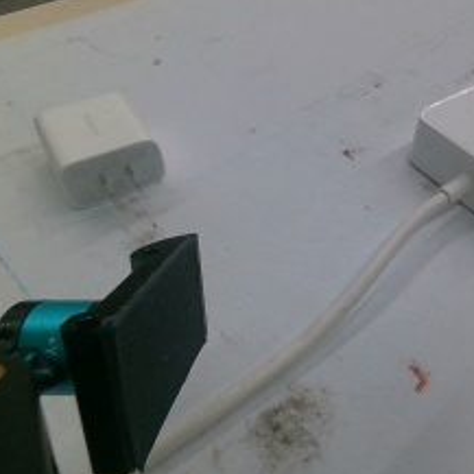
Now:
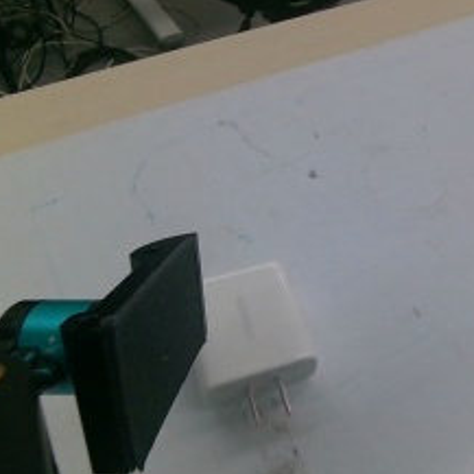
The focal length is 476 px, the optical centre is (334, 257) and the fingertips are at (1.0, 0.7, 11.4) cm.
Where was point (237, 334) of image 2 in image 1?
[86, 134]
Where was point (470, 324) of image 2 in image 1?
[299, 131]
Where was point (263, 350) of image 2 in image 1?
[109, 141]
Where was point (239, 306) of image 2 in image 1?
[86, 120]
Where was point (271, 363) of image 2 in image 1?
[117, 146]
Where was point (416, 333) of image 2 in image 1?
[252, 142]
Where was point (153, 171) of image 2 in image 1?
[9, 76]
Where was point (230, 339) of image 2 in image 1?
[80, 138]
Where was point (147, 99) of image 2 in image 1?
out of view
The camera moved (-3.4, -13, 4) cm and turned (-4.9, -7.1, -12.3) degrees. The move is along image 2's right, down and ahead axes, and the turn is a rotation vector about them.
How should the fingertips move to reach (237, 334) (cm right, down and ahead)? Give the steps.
In image 1: (86, 134)
Lens distortion: small
Corrected for the turn = (86, 134) rotated by (4.9, 7.1, 12.3) degrees = (185, 54)
Parallax in y = 54 - 334 = -280 px
Pixels from centre = 54 - 257 = -203 px
Depth = (focal length * move down - pixels from centre * move ahead) / parallax = (476 * (-13) - (-203) * 4) / (-280) = (-6188 - (-812)) / (-280) = -5376 / (-280) = 19.2 cm
Right of the camera = (x - centre x) * depth / focal length = (237 - 334) * 19.2 / 476 = -3.9 cm
Down from the camera = (y - centre y) * depth / focal length = (334 - 257) * 19.2 / 476 = 3.1 cm
Offset = (right, down, depth) - fingertips = (-3.9, 3.1, 19.2) - (1.0, 0.7, 11.4) = (-4.9, 2.4, 7.8) cm
Between the fingers? no
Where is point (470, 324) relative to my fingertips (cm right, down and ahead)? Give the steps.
In image 1: (299, 131)
Lens distortion: small
Corrected for the turn = (299, 131) rotated by (4.9, 7.1, 12.3) degrees = (390, 88)
Parallax in y = 88 - 324 = -236 px
Pixels from centre = 88 - 257 = -169 px
Depth = (focal length * move down - pixels from centre * move ahead) / parallax = (476 * (-13) - (-169) * 4) / (-236) = (-6188 - (-676)) / (-236) = -5512 / (-236) = 23.4 cm
Right of the camera = (x - centre x) * depth / focal length = (470 - 334) * 23.4 / 476 = 6.7 cm
Down from the camera = (y - centre y) * depth / focal length = (324 - 257) * 23.4 / 476 = 3.3 cm
Offset = (right, down, depth) - fingertips = (6.7, 3.3, 23.4) - (1.0, 0.7, 11.4) = (5.7, 2.6, 12.0) cm
Between the fingers? no
